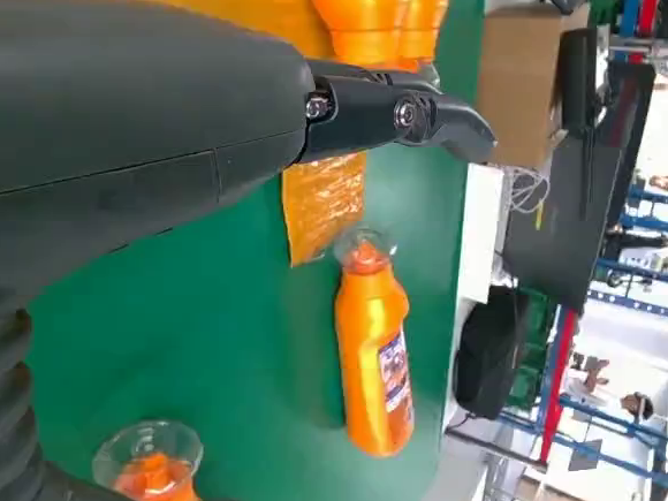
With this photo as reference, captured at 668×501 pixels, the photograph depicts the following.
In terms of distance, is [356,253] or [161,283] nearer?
[161,283]

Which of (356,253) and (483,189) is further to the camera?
(483,189)

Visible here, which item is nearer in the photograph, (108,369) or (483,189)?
(108,369)

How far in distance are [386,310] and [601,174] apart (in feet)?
1.937

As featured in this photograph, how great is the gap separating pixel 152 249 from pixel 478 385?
860 mm

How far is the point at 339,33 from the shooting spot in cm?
37.6

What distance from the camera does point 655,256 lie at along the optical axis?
406.7cm

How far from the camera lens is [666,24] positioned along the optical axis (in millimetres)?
3474

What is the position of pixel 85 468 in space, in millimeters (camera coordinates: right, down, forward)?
(-155, 136, 313)

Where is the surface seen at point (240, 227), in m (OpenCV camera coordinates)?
(-0.071, -0.017, 0.384)

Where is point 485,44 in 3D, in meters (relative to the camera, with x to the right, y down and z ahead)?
(0.214, -0.290, 0.685)

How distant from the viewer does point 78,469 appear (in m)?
0.309

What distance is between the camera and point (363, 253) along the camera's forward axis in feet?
1.557

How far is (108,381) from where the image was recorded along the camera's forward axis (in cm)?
31.3

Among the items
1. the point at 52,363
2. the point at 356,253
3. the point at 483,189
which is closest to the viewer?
the point at 52,363

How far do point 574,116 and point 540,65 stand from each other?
0.084 meters

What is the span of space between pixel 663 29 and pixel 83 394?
14.601 feet

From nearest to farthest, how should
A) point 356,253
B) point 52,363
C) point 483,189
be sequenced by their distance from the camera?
point 52,363 → point 356,253 → point 483,189

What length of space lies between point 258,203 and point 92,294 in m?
0.145

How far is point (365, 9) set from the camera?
354 millimetres

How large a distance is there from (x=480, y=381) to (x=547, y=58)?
0.648 meters

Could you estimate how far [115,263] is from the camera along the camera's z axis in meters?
0.301

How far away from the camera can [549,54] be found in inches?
25.18
